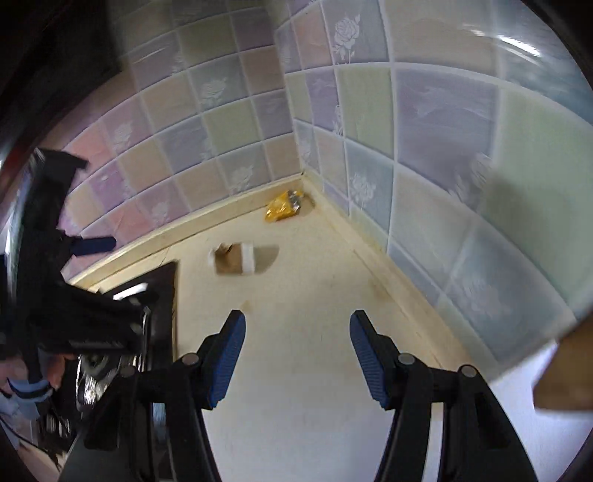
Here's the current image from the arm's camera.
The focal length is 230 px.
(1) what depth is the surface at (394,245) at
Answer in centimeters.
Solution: 25.3 centimeters
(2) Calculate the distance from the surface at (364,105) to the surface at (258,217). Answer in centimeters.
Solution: 32.4 centimeters
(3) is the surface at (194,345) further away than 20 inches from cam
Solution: No
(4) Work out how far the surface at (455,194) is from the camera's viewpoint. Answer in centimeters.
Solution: 13.4 centimeters
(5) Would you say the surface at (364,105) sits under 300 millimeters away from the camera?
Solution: Yes
